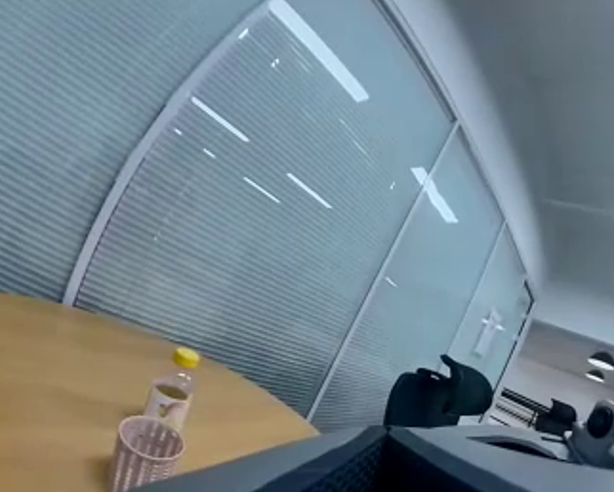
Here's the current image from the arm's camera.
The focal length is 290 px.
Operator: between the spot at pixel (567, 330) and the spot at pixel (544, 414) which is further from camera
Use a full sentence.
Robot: Seen from the camera, of the spot at pixel (567, 330) and the spot at pixel (544, 414) the further one is the spot at pixel (567, 330).
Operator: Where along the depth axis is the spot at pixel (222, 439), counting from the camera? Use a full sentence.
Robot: By my estimate, the spot at pixel (222, 439) is 52.4 centimetres from the camera.
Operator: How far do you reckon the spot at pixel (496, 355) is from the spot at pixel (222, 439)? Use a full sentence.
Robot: In the real scene, the spot at pixel (496, 355) and the spot at pixel (222, 439) are separated by 306.3 centimetres, point to point.
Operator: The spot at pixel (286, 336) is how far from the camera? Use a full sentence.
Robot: In camera coordinates, the spot at pixel (286, 336) has a depth of 118.6 centimetres.
